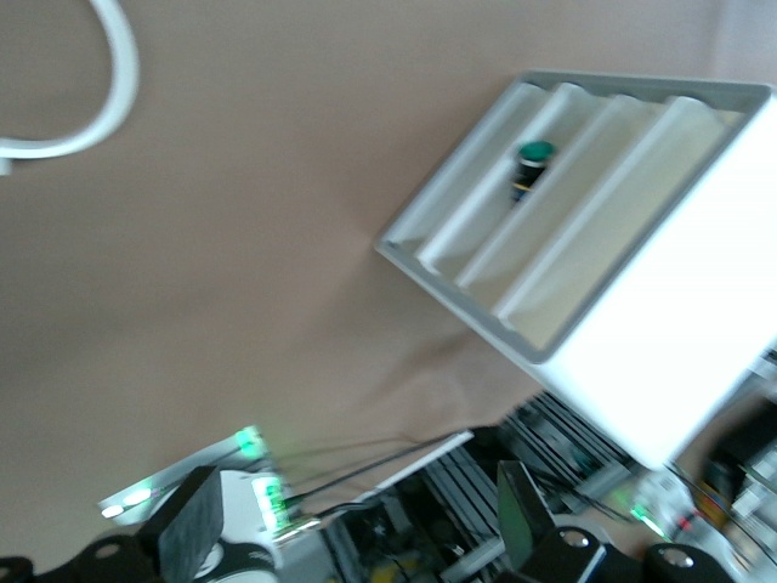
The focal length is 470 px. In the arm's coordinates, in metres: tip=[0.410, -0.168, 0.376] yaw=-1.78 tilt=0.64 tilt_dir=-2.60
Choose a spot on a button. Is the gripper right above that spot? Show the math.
Button: pixel (533, 165)
Spot straight below the gripper: (201, 184)
Error right in the picture ≈ 0.323 m
Error up in the picture ≈ -0.002 m
Picture right, in the arm's axes = (cos(yaw), sin(yaw)) = (cos(-1.78), sin(-1.78)) = (-0.208, -0.978)
Picture up, in the arm's axes = (-sin(yaw), cos(yaw)) = (0.978, -0.208)
Move = error right * picture right + error up * picture up = 0.323 * (-0.208, -0.978) + (-0.002) * (0.978, -0.208) = (-0.069, -0.315) m
Target = tip + move = (0.410, -0.168) + (-0.069, -0.315) = (0.341, -0.483) m
Distance to move = sqrt((-0.069)^2 + (-0.315)^2) = 0.322 m
Lined up (within 0.02 m)? 0.322 >= 0.02, so no
